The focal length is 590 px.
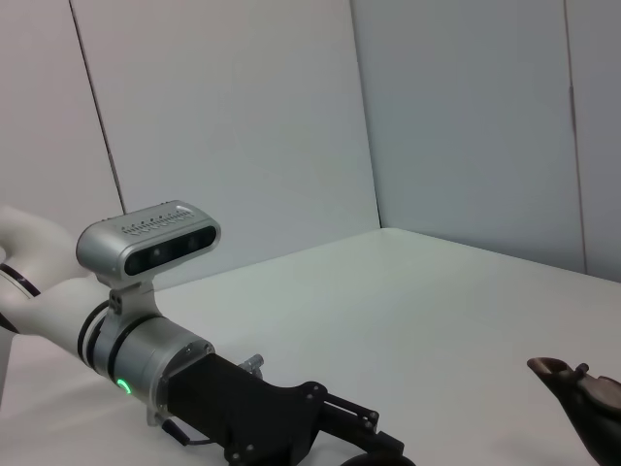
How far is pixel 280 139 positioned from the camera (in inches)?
34.86

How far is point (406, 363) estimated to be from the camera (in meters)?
0.509

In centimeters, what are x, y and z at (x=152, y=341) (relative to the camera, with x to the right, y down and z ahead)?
(-11.1, 7.2, 40.0)

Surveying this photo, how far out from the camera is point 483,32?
0.697 m

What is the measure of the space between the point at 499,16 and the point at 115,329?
535 millimetres

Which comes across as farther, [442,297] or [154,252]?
[442,297]

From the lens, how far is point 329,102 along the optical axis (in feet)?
2.981

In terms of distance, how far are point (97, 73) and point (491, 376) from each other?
60.5 centimetres

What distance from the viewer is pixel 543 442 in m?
0.378

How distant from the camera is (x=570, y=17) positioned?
0.598m

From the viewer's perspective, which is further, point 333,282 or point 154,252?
point 333,282

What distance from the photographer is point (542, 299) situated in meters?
0.599

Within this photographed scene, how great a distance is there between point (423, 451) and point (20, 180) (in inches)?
24.00

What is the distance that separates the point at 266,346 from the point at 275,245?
1.095ft

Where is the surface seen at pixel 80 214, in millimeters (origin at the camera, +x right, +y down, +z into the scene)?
(-315, -27, 786)

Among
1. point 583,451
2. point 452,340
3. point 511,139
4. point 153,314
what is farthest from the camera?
point 511,139

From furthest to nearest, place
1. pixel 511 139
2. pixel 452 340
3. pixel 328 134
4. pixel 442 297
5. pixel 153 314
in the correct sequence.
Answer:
1. pixel 328 134
2. pixel 511 139
3. pixel 442 297
4. pixel 452 340
5. pixel 153 314

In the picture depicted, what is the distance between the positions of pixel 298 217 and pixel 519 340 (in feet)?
1.536

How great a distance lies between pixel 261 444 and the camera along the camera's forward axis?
0.333 metres

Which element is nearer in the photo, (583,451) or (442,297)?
(583,451)

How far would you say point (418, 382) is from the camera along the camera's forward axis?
0.474 metres

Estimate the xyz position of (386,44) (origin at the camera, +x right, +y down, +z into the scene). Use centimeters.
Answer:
(10.0, -27.5, 85.2)

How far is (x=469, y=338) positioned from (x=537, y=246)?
0.243m
